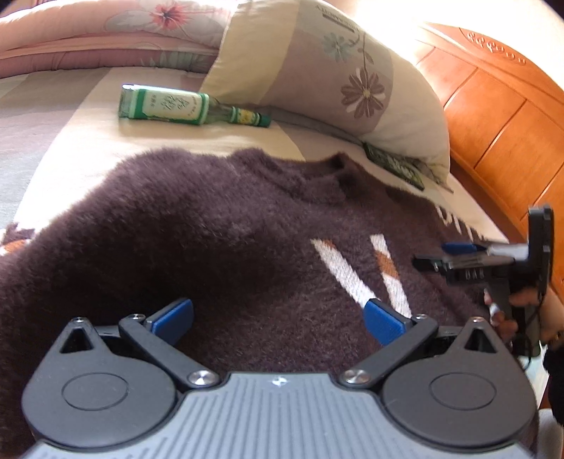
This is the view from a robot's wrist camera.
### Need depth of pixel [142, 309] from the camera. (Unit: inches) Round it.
It's about 5 inches away.

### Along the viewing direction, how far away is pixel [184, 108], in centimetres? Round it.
Maybe 31 centimetres.

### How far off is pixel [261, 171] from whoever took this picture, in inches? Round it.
Estimated at 11 inches.

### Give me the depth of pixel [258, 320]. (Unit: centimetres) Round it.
Roughly 16 centimetres.

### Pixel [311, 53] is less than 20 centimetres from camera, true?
No

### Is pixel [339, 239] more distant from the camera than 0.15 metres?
Yes

